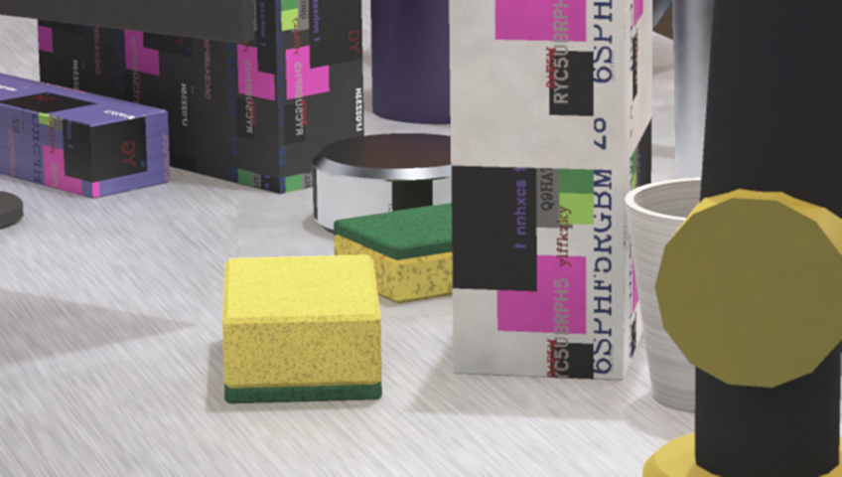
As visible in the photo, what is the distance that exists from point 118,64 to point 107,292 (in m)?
0.274

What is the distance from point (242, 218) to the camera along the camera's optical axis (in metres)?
1.493

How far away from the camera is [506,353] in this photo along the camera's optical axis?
4.047ft

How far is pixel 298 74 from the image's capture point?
153.3 centimetres

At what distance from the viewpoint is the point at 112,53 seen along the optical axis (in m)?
1.618

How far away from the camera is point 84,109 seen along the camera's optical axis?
156.2cm

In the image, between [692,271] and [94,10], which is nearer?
[692,271]

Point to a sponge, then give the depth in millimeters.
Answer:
(301, 330), 1200 millimeters

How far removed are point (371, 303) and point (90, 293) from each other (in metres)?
0.195

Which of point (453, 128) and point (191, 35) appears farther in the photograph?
point (191, 35)

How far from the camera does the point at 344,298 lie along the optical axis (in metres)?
1.223

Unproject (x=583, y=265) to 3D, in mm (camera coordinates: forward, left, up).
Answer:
(1219, -63, -11)

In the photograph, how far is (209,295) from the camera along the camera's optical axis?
1360 millimetres

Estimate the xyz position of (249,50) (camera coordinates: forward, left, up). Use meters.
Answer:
(1.535, 0.084, 0.092)

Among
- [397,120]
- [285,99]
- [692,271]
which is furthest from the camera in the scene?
[397,120]

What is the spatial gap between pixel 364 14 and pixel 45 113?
49.6cm

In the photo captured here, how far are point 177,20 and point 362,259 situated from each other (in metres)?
0.132

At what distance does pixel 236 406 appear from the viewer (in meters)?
1.203
